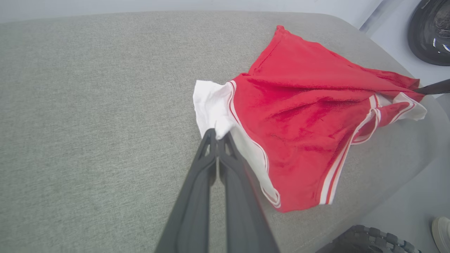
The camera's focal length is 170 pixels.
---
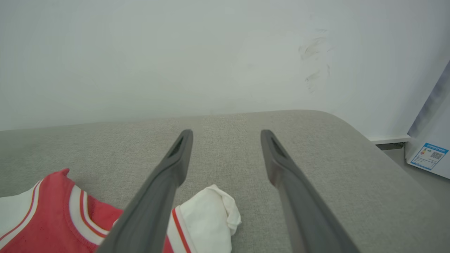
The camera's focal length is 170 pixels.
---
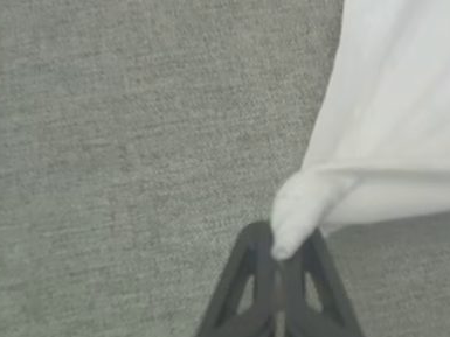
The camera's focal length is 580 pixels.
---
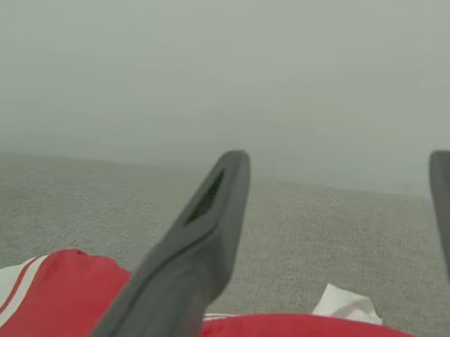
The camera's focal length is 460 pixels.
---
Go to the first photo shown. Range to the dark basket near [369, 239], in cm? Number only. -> 36.5
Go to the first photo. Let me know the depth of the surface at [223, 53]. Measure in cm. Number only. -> 31.0
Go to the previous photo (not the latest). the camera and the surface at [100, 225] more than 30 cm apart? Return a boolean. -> False
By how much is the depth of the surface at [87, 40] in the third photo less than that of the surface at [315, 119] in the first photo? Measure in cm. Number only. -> 10.1
